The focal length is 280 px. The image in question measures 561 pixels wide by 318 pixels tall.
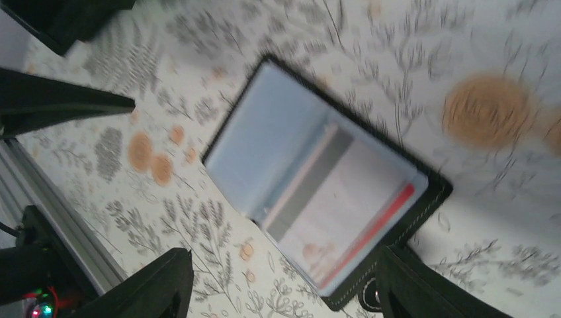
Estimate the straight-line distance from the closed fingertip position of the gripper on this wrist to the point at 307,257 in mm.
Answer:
90

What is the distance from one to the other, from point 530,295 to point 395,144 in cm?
9.5

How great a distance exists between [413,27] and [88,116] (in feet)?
0.646

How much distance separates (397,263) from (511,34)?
138 mm

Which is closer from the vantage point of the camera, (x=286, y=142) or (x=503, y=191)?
(x=503, y=191)

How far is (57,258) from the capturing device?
34.2 centimetres

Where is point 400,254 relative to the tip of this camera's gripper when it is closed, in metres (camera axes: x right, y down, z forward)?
(0.033, -0.007, -0.013)

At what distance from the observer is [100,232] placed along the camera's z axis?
32.3cm

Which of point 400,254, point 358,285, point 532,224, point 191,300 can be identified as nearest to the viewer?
point 400,254

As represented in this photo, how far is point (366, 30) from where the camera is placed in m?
0.179

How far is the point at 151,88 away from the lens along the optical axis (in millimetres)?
287

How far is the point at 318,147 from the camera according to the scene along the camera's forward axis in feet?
0.594

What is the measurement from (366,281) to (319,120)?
0.333 feet

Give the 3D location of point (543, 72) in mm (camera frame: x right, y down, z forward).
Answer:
(125, -43, 135)

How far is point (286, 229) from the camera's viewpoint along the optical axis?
0.619 ft

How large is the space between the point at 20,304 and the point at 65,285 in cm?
13.1

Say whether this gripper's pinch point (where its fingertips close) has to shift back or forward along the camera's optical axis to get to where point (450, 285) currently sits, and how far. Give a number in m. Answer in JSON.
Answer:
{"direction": "back", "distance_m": 0.031}

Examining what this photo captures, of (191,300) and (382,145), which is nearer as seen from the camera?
(382,145)

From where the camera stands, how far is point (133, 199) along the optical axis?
293 millimetres

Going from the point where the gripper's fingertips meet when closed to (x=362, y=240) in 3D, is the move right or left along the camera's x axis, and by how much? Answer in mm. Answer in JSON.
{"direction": "right", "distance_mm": 45}

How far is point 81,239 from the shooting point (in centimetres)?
34.2

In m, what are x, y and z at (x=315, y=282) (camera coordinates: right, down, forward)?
(0.021, 0.076, 0.178)

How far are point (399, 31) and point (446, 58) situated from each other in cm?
3.2

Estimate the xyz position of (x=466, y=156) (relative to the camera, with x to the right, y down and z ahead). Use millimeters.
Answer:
(98, -3, 149)

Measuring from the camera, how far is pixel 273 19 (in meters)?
0.215

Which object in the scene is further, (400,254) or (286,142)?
(286,142)

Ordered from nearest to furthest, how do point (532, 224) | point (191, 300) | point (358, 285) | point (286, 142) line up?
1. point (532, 224)
2. point (358, 285)
3. point (286, 142)
4. point (191, 300)
